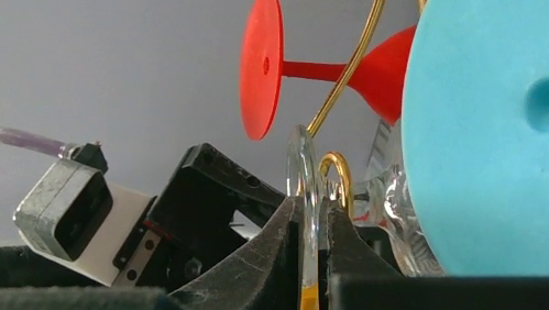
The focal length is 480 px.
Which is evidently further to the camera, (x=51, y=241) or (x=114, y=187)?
(x=114, y=187)

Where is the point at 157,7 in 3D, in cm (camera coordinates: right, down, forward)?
(-15.4, -19.9, 66.2)

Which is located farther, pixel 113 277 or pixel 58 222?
pixel 113 277

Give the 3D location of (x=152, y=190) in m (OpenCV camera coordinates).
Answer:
(-0.193, 0.057, 0.800)

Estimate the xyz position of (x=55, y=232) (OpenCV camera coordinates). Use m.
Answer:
(-0.110, 0.039, 0.257)

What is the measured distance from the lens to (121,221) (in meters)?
0.303

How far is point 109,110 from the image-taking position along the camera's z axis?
0.723 metres

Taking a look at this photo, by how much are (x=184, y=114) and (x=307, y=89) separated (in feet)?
0.635

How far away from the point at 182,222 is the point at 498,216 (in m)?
0.253

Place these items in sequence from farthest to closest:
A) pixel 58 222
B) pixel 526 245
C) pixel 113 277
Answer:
pixel 113 277
pixel 58 222
pixel 526 245

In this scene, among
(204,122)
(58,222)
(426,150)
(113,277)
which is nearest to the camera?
(426,150)

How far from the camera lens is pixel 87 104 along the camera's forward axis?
2.342 feet

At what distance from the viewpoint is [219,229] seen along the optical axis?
0.321 meters

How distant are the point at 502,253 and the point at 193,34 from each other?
25.80 inches

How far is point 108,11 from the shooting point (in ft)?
2.149

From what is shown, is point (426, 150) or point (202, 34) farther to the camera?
point (202, 34)

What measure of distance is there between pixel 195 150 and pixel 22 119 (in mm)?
487

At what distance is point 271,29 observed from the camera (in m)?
0.232

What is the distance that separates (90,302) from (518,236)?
2.60 inches

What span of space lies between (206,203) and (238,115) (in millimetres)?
451

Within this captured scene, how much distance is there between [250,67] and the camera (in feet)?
0.847

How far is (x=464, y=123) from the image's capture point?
0.089m

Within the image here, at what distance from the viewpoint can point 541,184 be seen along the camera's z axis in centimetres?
7.3
